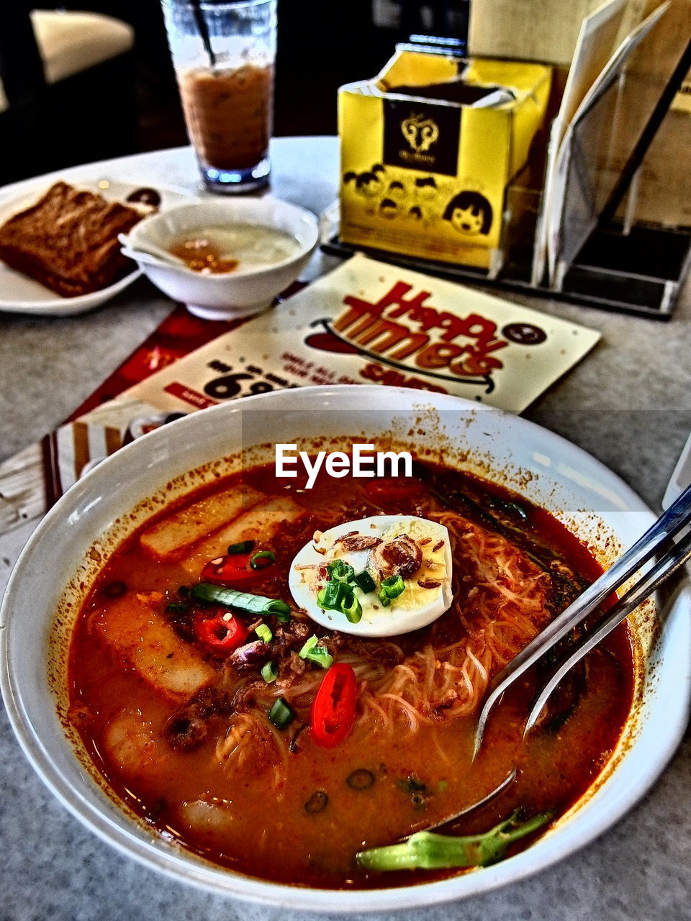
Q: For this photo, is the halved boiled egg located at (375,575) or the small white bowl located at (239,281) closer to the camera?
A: the halved boiled egg
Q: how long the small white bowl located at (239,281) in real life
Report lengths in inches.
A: about 4 in
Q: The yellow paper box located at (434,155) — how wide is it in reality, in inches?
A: about 5 in
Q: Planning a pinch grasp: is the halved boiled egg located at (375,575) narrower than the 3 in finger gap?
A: yes
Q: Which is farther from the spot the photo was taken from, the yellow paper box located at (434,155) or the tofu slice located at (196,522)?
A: the yellow paper box
